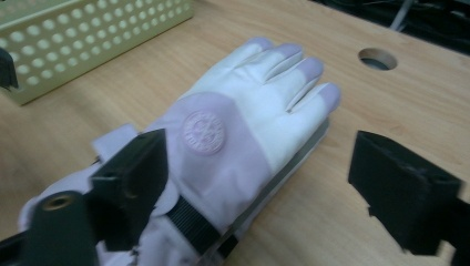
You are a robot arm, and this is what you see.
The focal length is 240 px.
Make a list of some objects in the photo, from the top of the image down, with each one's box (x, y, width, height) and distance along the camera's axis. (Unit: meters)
beige plastic basket: [0, 0, 193, 104]; 0.254 m
white and lavender glove: [20, 38, 320, 228]; 0.170 m

